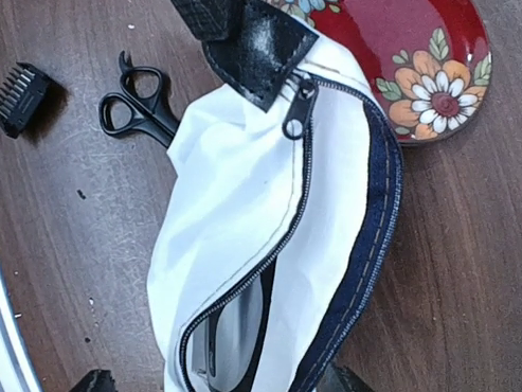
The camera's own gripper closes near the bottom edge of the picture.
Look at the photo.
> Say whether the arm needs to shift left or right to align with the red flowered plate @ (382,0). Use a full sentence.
With the gripper as reference, the red flowered plate @ (382,0) sits to the right.
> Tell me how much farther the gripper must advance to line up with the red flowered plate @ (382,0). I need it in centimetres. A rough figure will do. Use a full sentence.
For the fingertips to be even with the red flowered plate @ (382,0), the arm must advance 18cm.
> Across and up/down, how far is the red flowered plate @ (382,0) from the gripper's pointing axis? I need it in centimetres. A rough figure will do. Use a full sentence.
To center the red flowered plate @ (382,0) on the tool axis, the gripper moves 12cm right and 13cm up.
